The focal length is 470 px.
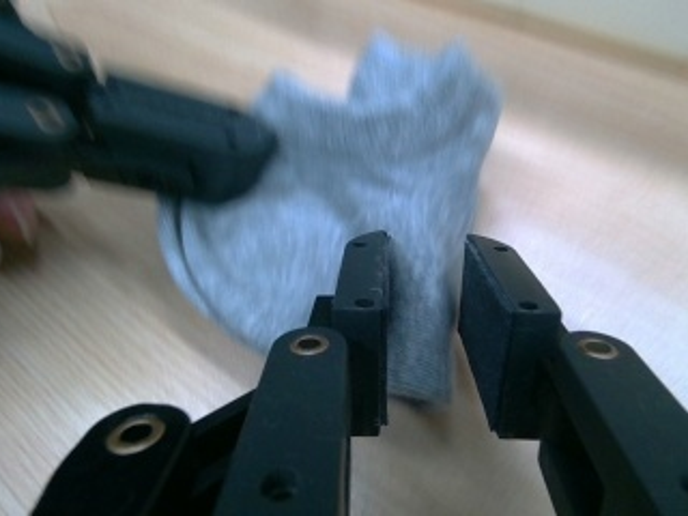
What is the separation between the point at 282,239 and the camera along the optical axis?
10.8cm

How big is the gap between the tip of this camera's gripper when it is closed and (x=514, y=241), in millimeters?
33

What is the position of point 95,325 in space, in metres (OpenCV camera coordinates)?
(-0.069, 0.019, 0.136)

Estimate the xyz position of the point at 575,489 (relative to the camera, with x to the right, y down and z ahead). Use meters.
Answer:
(0.030, 0.030, 0.059)

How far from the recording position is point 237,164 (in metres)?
0.10

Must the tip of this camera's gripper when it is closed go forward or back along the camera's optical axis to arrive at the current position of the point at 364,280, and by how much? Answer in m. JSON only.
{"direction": "back", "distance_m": 0.035}

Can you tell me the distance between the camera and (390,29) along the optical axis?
17.7 cm

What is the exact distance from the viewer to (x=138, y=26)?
0.668ft

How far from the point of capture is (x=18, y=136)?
0.10 m

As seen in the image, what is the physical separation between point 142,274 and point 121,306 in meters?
0.01

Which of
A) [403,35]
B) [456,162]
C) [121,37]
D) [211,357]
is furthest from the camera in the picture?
[121,37]

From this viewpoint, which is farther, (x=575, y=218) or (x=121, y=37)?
(x=121, y=37)

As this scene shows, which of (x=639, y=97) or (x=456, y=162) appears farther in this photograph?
(x=639, y=97)

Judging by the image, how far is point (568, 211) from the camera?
0.13 m

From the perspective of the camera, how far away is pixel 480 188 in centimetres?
13.5

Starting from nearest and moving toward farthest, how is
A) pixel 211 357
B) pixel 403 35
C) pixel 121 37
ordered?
pixel 211 357 → pixel 403 35 → pixel 121 37

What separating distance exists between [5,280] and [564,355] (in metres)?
0.16

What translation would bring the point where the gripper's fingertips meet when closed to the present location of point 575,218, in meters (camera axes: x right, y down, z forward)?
(0.045, -0.018, 0.014)

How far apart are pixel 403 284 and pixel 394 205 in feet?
0.06

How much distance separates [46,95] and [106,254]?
4.9 cm

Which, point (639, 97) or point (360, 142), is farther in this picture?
point (639, 97)

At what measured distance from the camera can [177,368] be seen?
125 millimetres

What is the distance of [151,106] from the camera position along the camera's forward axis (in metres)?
0.11

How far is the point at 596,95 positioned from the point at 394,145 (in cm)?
9.1

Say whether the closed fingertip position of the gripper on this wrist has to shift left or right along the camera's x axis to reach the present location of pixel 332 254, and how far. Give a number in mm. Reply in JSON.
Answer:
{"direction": "left", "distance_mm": 21}

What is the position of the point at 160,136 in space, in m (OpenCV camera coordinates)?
(-0.041, -0.027, 0.109)

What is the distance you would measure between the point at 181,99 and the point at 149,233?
5.7cm
